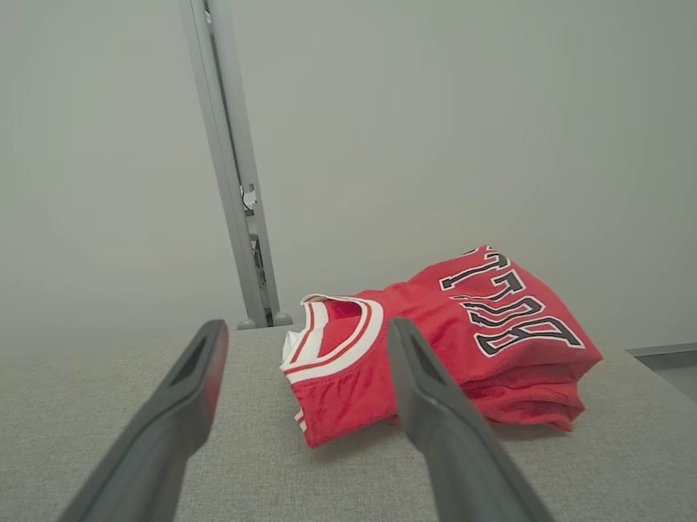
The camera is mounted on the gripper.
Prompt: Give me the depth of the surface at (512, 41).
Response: 25.8 inches

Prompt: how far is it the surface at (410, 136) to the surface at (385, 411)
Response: 20.9 inches

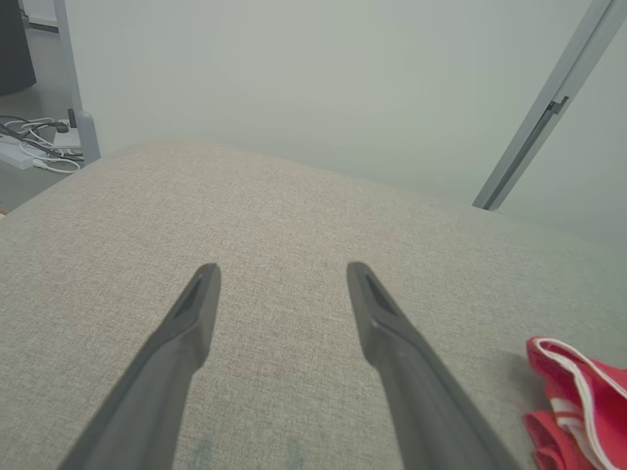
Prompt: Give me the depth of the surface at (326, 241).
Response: 12.4 inches

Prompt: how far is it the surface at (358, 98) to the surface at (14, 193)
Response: 43.7 inches

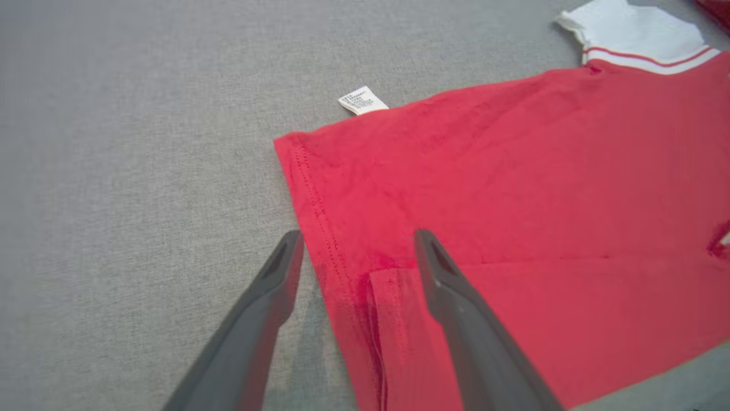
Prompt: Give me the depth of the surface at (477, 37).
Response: 9.7 inches

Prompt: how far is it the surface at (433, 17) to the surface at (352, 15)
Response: 2.9 inches

